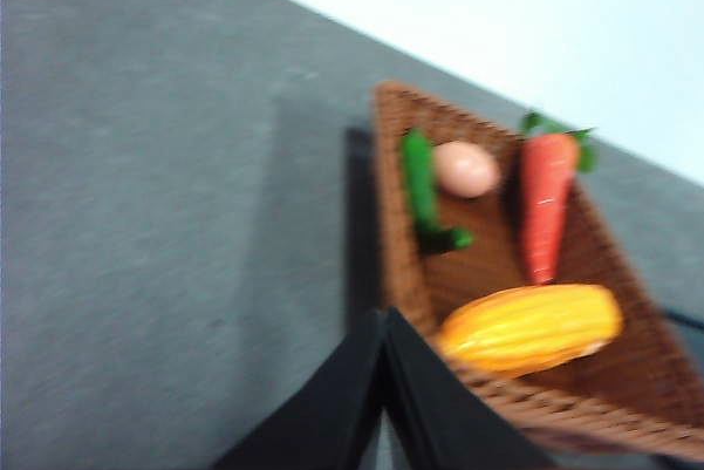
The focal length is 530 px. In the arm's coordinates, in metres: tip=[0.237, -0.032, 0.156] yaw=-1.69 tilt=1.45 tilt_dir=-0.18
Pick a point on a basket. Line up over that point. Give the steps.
Basket: pixel (657, 382)
Where the gripper would land: below the picture
Gap right in the picture ~ 0.211 m
Gap up in the picture ~ 0.126 m
Picture right, in the arm's axes = (cos(yaw), sin(yaw)) = (cos(-1.69), sin(-1.69)) = (-0.119, -0.993)
Picture up, in the arm's axes = (-sin(yaw), cos(yaw)) = (0.993, -0.119)
Move = gap right * picture right + gap up * picture up = 0.211 * (-0.119, -0.993) + 0.126 * (0.993, -0.119) = (0.100, -0.225) m
New position = tip + move = (0.237, -0.032) + (0.100, -0.225) = (0.337, -0.257) m
Distance to move = sqrt(0.100**2 + (-0.225)**2) = 0.246 m
Already lined up (within 0.02 m)? 0.246 >= 0.02, so no
